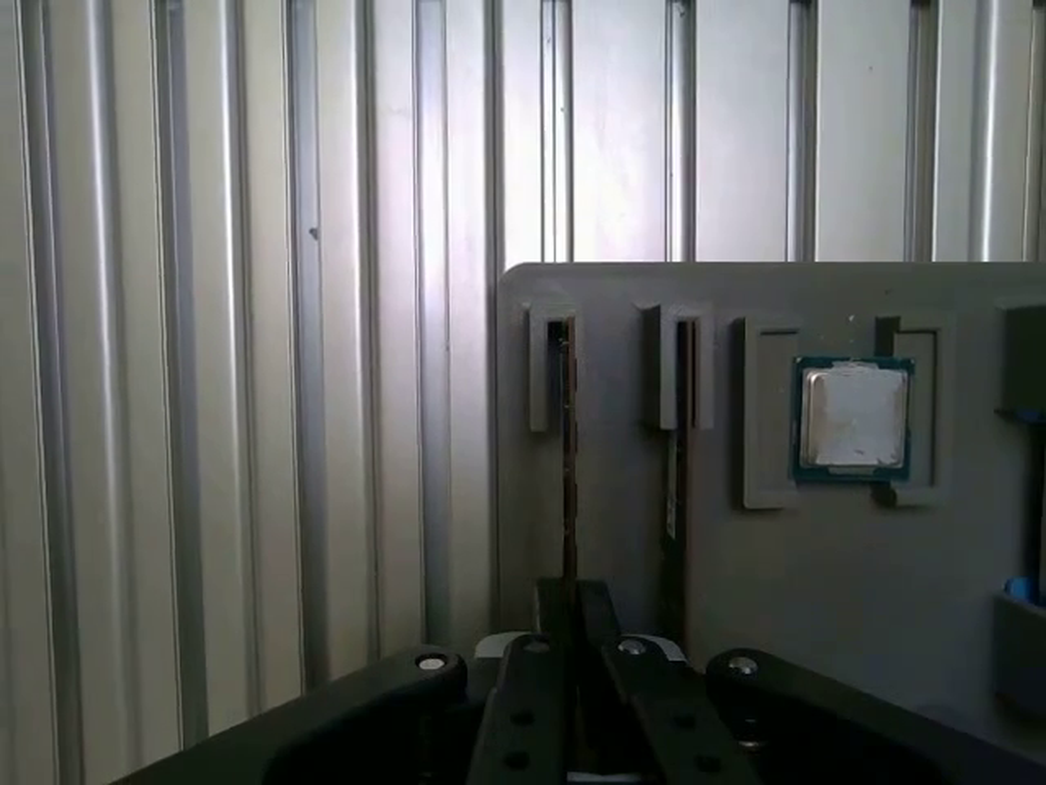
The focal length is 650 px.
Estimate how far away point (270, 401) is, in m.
0.203
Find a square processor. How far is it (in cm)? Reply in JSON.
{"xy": [852, 401], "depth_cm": 18.8}
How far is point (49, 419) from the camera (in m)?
0.201
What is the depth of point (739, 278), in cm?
19.7
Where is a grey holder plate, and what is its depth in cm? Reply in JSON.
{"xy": [847, 579], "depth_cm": 20.4}
